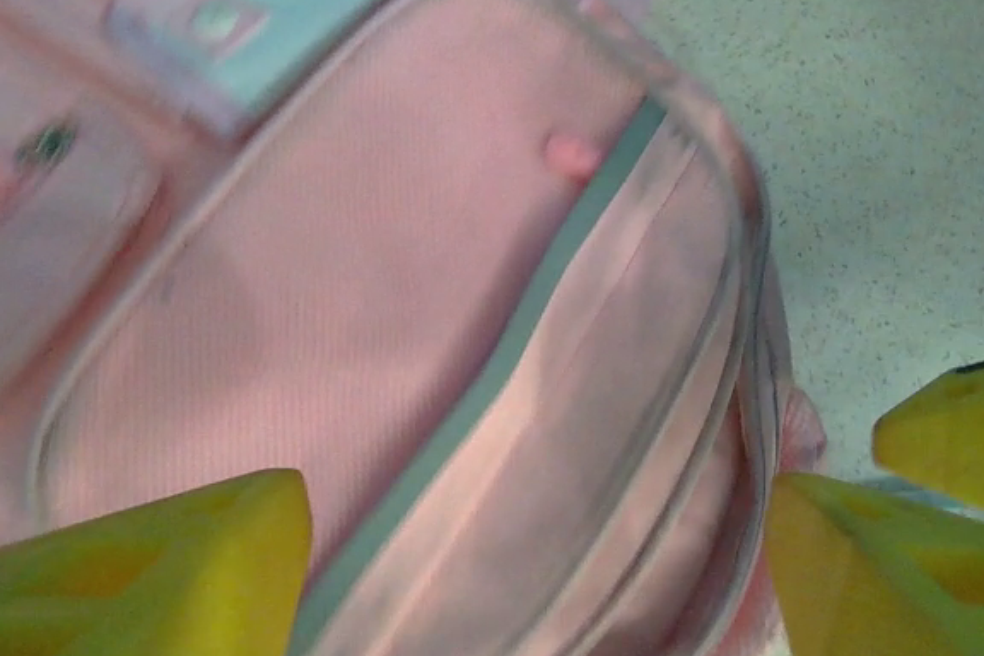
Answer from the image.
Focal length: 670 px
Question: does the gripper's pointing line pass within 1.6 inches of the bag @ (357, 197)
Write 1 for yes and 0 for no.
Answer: 0

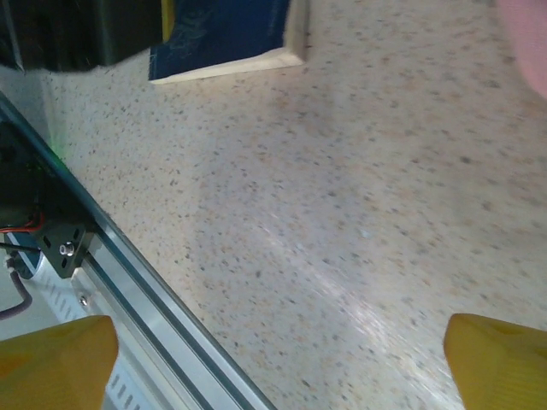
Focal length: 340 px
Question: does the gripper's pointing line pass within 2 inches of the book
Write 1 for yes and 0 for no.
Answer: 0

